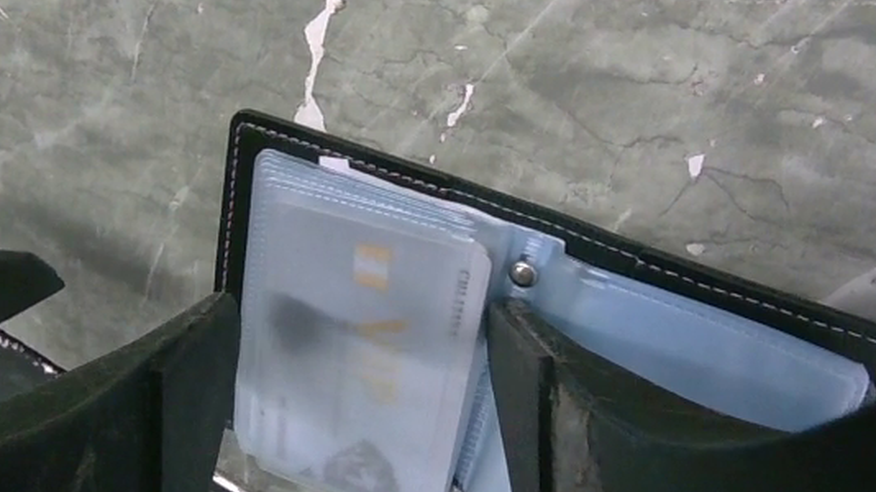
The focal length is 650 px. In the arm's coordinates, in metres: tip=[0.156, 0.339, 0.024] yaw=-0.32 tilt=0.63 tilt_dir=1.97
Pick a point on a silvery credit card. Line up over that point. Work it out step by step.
Silvery credit card: pixel (363, 307)
Going straight down, the gripper lands at: (380, 297)
Error right in the image ≈ -0.005 m
Error up in the image ≈ -0.005 m
Image right, in the arm's axes = (cos(yaw), sin(yaw)) = (cos(-0.32), sin(-0.32)) = (0.949, -0.315)
Image up, in the arm's axes = (-sin(yaw), cos(yaw)) = (0.315, 0.949)
Move = error right × image right + error up × image up = -0.005 × (0.949, -0.315) + (-0.005) × (0.315, 0.949) = (-0.006, -0.003) m
Target = tip + move = (0.156, 0.339) + (-0.006, -0.003) = (0.150, 0.336) m
Length of the move = √((-0.006)² + (-0.003)²) = 0.007 m
Already lined up (within 0.02 m)? 0.007 < 0.02, so yes
